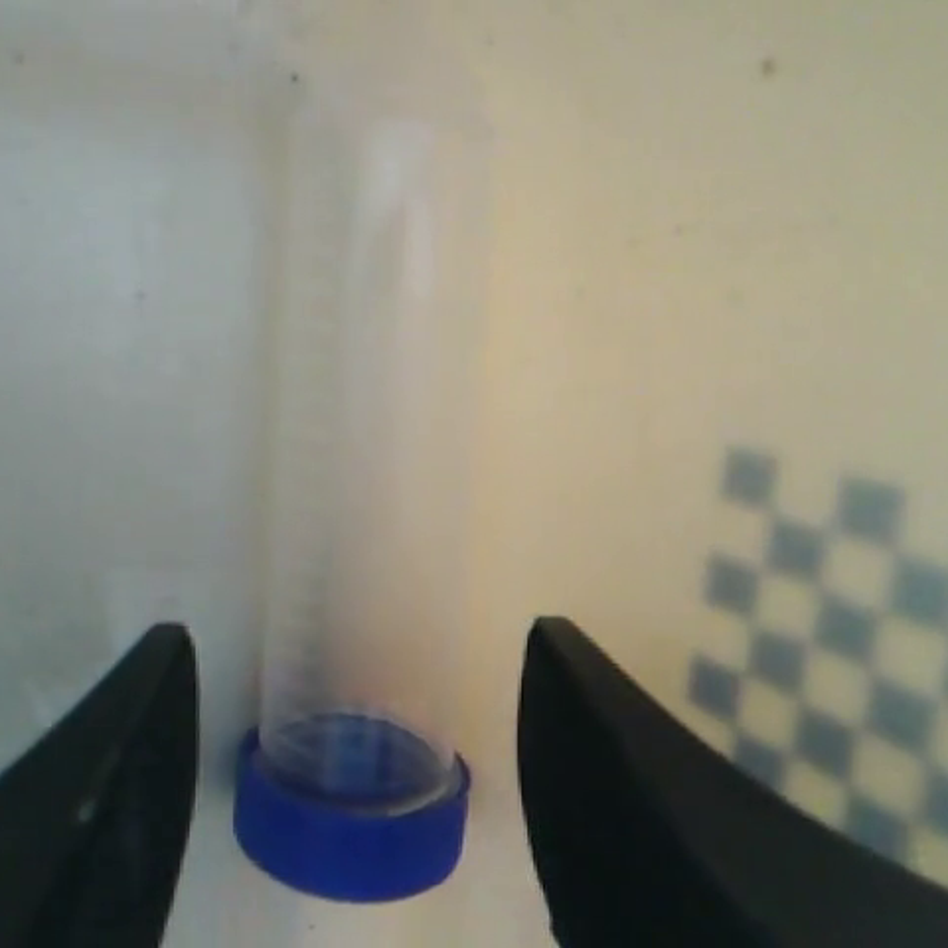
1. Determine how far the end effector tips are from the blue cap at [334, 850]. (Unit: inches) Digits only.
1.0
